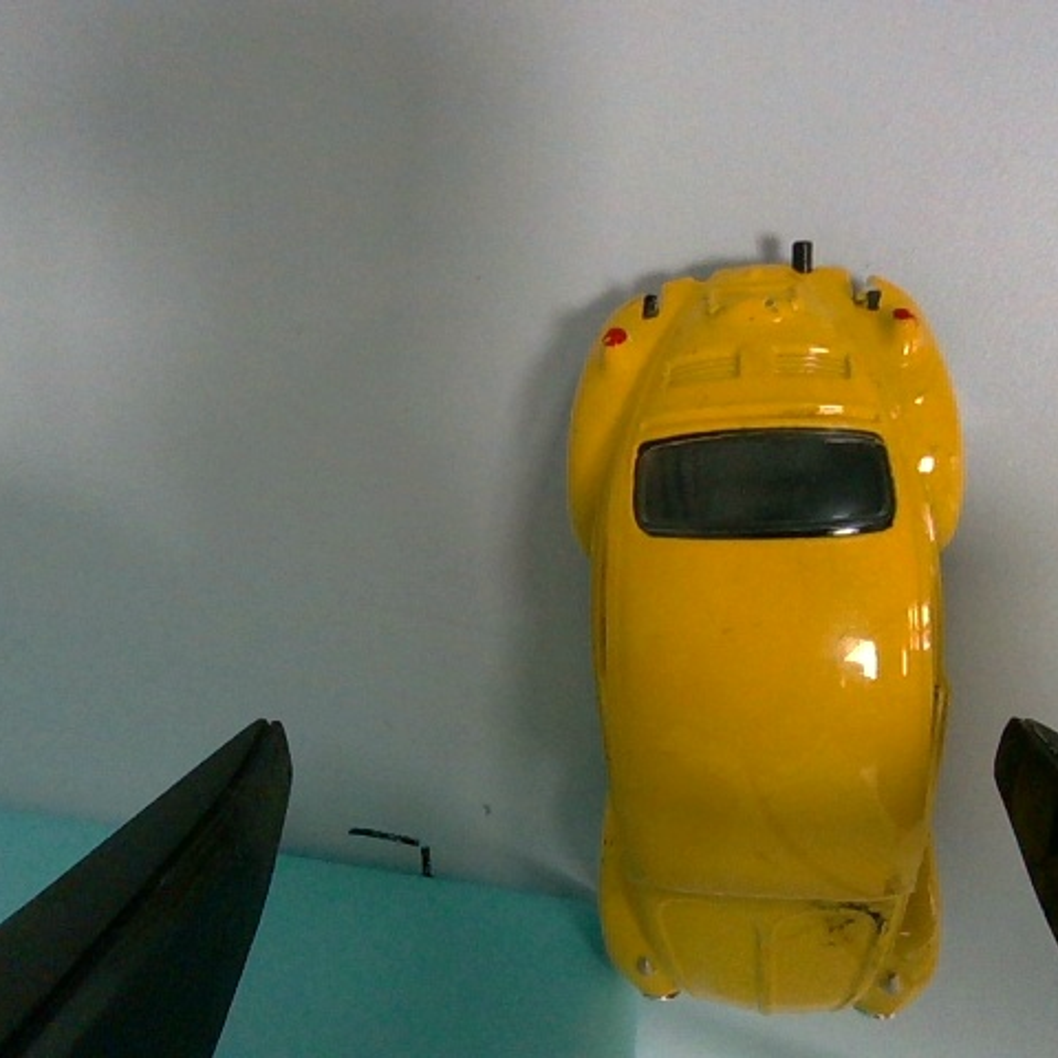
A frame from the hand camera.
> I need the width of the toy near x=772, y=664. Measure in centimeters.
About 3.4 centimeters, judging by the image.
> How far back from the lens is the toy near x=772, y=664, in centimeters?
The camera is 8.2 centimeters from the toy near x=772, y=664.
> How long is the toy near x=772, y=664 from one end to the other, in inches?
Maybe 3.3 inches.
